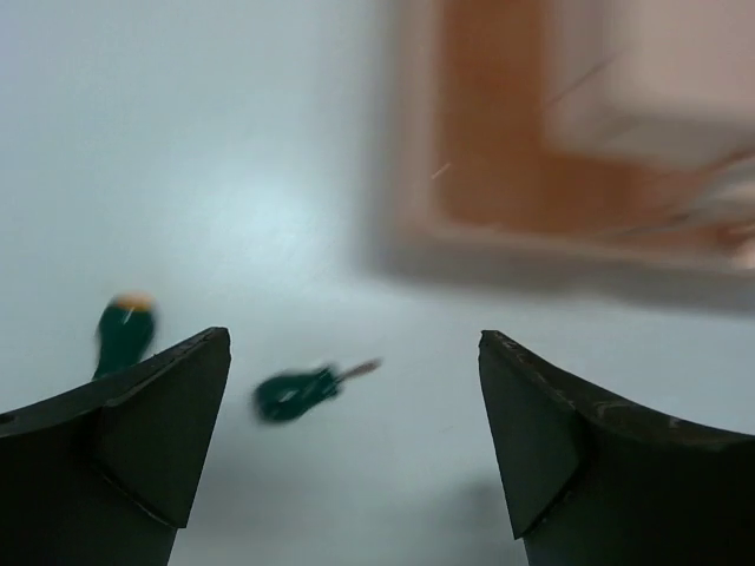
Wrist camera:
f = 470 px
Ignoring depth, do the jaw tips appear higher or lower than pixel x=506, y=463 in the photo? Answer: higher
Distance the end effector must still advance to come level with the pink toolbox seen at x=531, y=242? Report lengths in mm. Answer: approx. 220 millimetres
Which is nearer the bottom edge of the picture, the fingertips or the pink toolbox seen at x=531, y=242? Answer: the fingertips
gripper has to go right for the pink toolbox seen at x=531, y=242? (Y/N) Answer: Y
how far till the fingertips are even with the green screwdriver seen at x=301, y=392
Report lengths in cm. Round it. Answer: approx. 8 centimetres
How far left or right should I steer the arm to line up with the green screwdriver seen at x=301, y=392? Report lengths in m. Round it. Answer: 0.05 metres to the left
